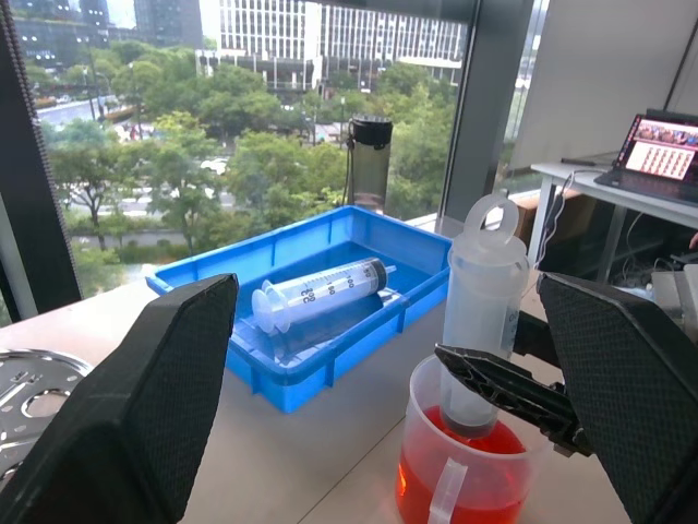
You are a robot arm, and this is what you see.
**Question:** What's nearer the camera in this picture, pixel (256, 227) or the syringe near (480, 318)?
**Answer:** syringe near (480, 318)

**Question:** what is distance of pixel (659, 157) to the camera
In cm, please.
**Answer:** 138.2

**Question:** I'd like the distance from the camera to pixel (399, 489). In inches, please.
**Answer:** 11.0

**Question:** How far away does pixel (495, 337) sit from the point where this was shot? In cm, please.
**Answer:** 24.0

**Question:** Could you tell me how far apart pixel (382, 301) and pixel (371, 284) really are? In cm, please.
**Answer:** 2.9

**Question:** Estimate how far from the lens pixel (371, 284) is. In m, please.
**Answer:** 0.474

